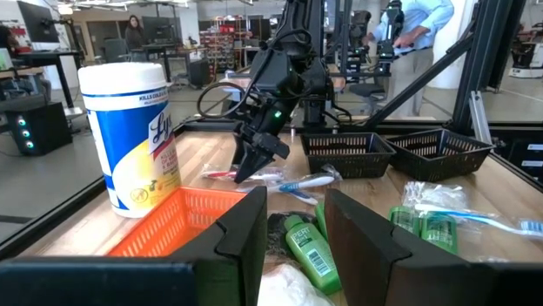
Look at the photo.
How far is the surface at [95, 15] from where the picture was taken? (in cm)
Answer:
431.3 cm
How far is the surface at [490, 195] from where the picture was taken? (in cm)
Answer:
43.9 cm
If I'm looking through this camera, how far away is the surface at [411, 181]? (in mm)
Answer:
490 mm
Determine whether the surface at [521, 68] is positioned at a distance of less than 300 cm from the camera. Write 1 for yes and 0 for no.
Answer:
0
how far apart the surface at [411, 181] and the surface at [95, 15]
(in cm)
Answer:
529.8 cm
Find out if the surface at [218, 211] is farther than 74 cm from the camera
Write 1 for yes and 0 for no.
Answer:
0
